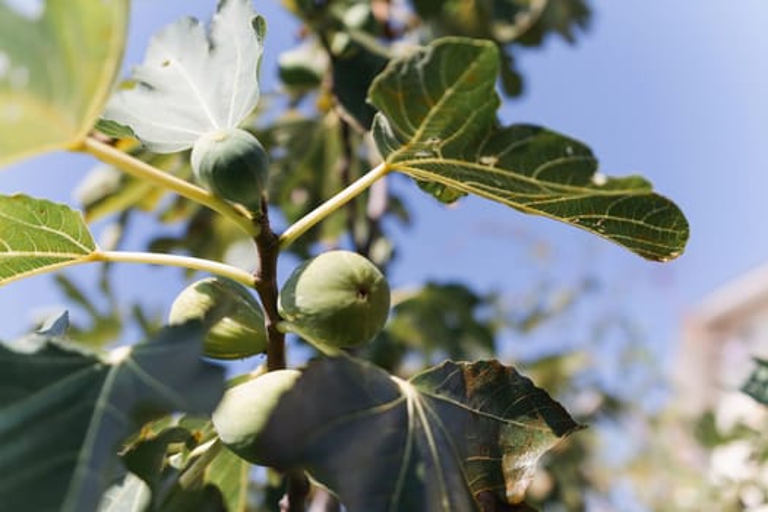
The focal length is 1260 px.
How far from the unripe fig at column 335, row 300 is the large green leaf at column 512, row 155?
Between the large green leaf at column 512, row 155 and the unripe fig at column 335, row 300, the distance is 8.6 centimetres.
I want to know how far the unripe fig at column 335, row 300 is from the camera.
The camera depth at the unripe fig at column 335, row 300 is 47.2 centimetres.
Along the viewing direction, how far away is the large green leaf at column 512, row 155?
The z-distance from the camera to the large green leaf at column 512, row 155 is 47.5 centimetres.
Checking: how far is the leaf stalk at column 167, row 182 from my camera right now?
The z-distance from the camera to the leaf stalk at column 167, row 182 is 48.1 centimetres.
